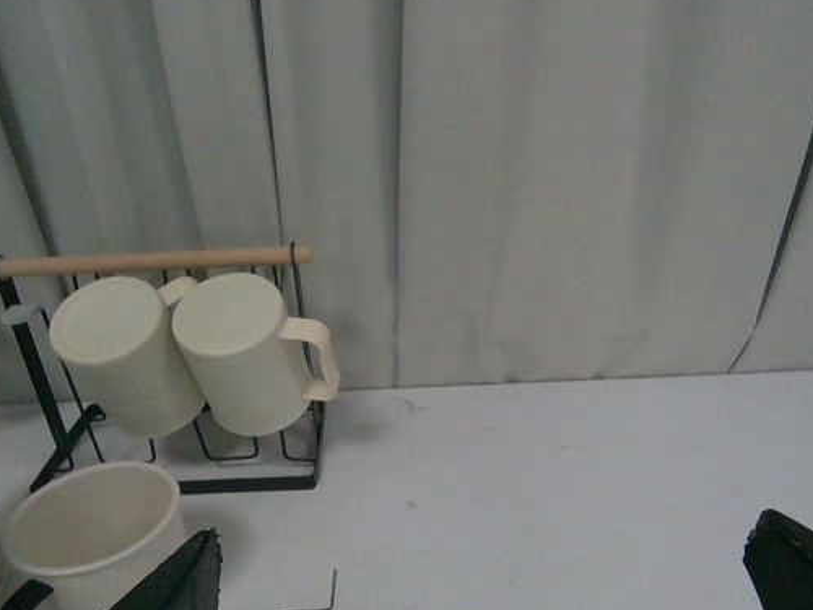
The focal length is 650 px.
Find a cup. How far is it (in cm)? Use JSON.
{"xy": [239, 340], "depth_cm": 41.4}
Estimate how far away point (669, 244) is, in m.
0.56
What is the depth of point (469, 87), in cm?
47.2
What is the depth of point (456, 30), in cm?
45.0
